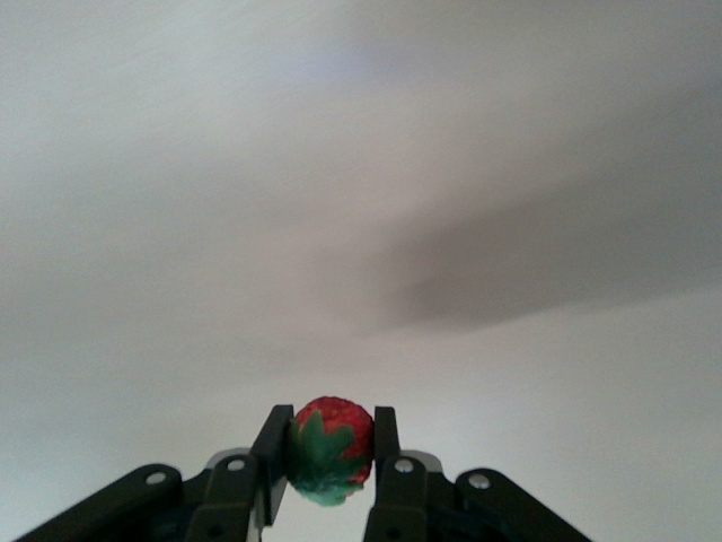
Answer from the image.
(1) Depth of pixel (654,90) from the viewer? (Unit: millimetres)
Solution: Roughly 156 mm.
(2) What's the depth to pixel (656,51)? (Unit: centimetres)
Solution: I'd say 15.0 cm.
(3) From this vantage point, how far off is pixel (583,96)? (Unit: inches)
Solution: Maybe 6.3 in.
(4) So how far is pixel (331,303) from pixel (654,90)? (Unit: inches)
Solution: That's roughly 6.4 in.
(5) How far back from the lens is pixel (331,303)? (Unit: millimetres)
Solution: Pixel (331,303) sits about 226 mm away.
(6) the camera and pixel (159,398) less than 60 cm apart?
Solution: Yes
